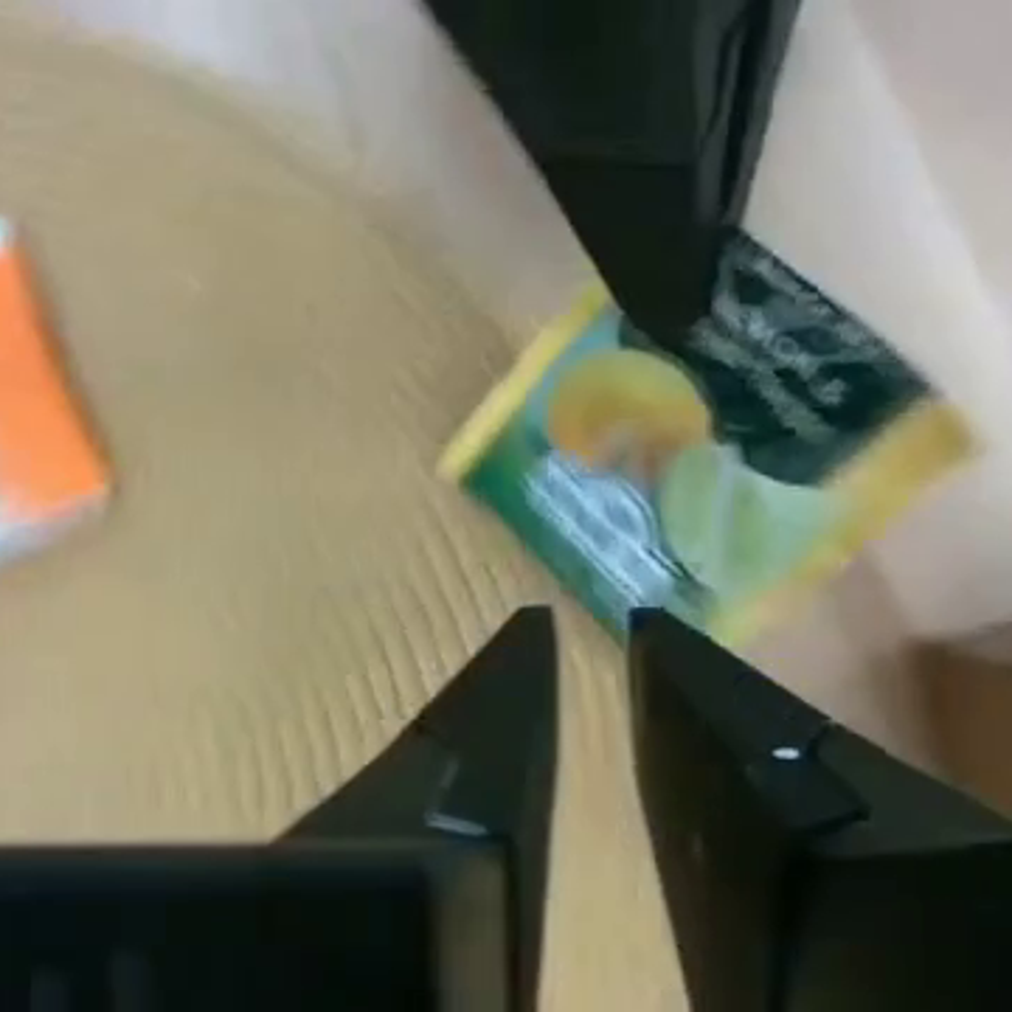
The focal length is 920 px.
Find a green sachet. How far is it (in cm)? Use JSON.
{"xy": [690, 468], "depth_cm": 15.7}
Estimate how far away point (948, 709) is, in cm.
17.0
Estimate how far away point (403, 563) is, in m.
0.184
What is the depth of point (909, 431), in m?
0.142
